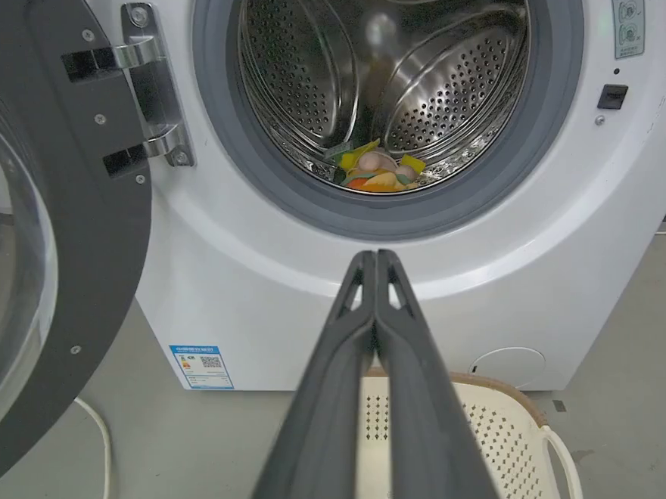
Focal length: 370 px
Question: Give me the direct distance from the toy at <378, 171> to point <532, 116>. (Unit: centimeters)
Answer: 24.6

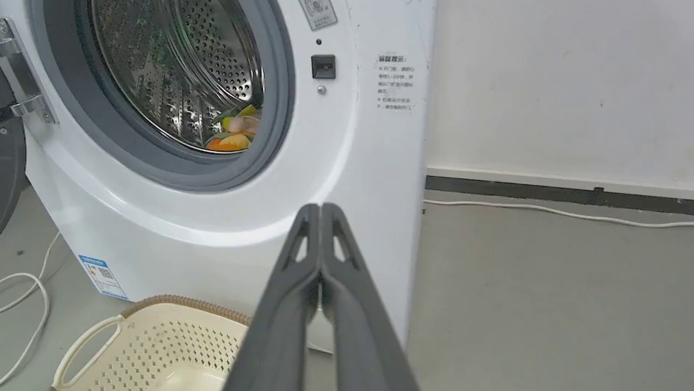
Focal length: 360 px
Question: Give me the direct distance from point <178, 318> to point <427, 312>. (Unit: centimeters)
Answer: 43.6

